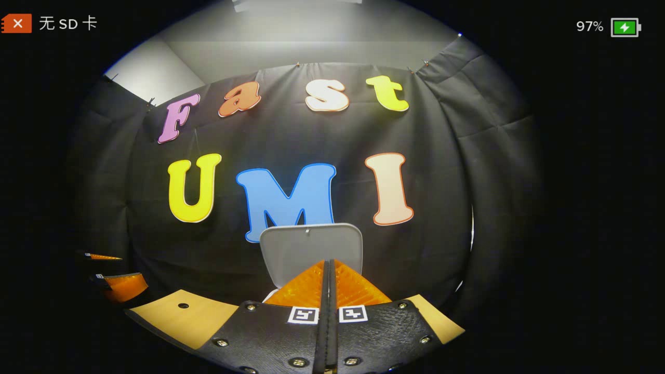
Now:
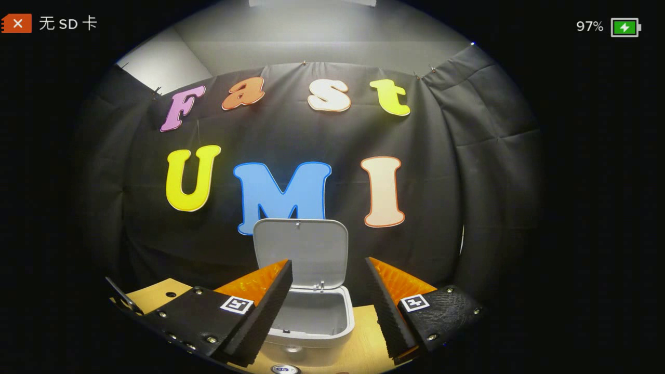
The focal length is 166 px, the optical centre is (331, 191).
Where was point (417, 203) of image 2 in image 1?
[424, 197]
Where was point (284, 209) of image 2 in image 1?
[292, 214]
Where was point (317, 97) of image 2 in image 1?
[315, 98]
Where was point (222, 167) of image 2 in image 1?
[224, 175]
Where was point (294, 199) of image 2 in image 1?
[300, 203]
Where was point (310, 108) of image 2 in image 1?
[309, 109]
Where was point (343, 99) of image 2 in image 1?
[341, 98]
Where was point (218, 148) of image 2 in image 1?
[218, 156]
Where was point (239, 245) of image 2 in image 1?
[247, 253]
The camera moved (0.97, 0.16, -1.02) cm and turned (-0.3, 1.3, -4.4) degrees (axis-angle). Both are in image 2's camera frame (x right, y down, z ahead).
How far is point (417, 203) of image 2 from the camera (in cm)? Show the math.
Match in image 1: (424, 197)
Lens distortion: too large to triangulate
Depth by eye ≈ 59.7 cm
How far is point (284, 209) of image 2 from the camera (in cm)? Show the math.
Match in image 1: (292, 214)
Lens distortion: small
With the camera's turn undone = (292, 214) rotated by (0.3, -1.3, 4.4) degrees = (286, 210)
Disparity in x = 286 − 284 = 2 px, too small to triangulate
Depth by eye ≈ 54.3 cm
